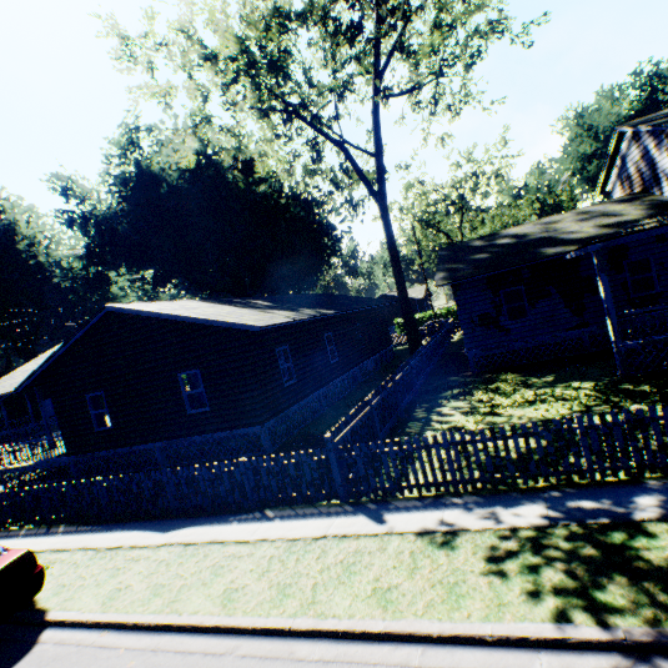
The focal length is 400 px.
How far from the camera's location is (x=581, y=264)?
1670 centimetres

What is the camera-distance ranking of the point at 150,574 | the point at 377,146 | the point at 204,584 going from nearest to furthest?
the point at 204,584 < the point at 150,574 < the point at 377,146

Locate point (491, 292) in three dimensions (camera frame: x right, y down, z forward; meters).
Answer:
(7.36, -1.91, 18.19)

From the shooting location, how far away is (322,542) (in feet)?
24.5

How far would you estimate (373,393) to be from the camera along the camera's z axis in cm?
1248

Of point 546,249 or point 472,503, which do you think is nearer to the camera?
point 472,503

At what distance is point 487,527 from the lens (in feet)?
21.4

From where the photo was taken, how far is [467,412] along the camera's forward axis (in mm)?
13220

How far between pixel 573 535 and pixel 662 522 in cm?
122

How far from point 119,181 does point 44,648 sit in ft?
117

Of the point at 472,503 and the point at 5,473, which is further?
the point at 5,473

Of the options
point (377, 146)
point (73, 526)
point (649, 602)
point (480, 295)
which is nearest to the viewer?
point (649, 602)

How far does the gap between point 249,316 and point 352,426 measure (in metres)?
7.03

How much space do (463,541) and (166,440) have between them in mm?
13069

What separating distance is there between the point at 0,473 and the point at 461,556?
23086 mm

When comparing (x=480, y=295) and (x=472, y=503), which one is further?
(x=480, y=295)

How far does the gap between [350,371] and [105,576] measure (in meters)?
15.7

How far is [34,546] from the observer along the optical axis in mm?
11289

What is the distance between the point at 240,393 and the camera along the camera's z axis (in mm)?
14607

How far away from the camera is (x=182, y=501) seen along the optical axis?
10.8 metres

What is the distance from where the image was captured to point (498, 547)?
596 cm

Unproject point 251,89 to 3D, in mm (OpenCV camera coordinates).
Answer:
(-5153, -15528, 25580)

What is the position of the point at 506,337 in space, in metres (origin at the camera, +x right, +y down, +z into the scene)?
(8.07, 0.18, 18.18)
